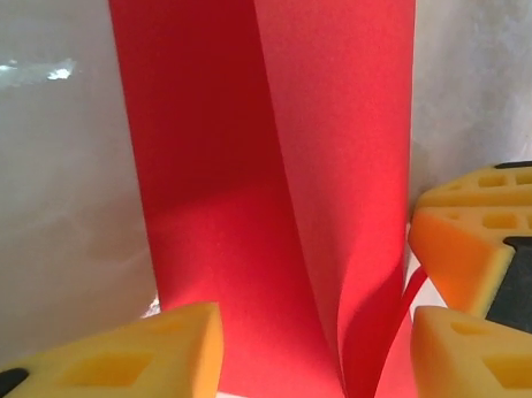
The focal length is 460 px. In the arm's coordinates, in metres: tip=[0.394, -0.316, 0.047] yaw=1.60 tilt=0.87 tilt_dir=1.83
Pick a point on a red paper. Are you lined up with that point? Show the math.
Red paper: at (264, 32)
Where the gripper would land if it went straight down: (236, 280)
Gap right in the image ≈ 0.009 m
Gap up in the image ≈ 0.058 m
Image right, in the arm's axes = (cos(yaw), sin(yaw)) = (cos(1.60), sin(1.60)) = (-0.029, 1.000)
Image up, in the arm's axes = (-sin(yaw), cos(yaw)) = (-1.000, -0.029)
Move = gap right · image right + gap up · image up = 0.009 · (-0.029, 1.000) + 0.058 · (-1.000, -0.029) = (-0.058, 0.007) m
Target = tip + move = (0.394, -0.316) + (-0.058, 0.007) = (0.336, -0.309) m
Length of the move = √((-0.058)² + 0.007²) = 0.058 m
Lined up (within 0.02 m)? 0.058 ≥ 0.02, so no
